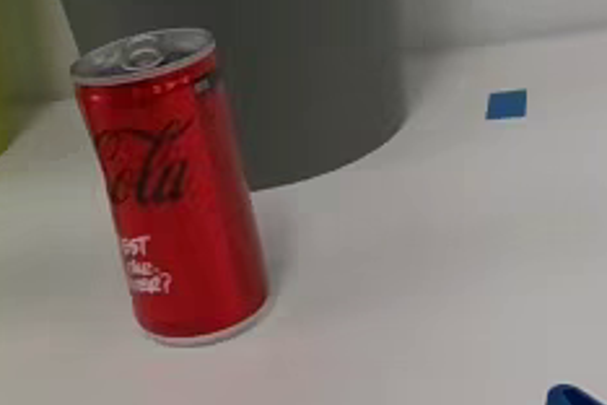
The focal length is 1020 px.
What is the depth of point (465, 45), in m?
0.62
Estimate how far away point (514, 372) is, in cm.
31.5
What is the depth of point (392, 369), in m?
0.33
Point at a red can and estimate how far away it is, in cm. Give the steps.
Position in the image: (162, 133)
Opposite edges: (138, 38), (209, 338)
Size in the image = sqrt((209 - 138)^2 + (338 - 38)^2) = 308 px
True size: about 11.1 cm
Distance from the camera = focal length * true size / size in the image = 1020 * 11.1 / 308 = 36.8 cm
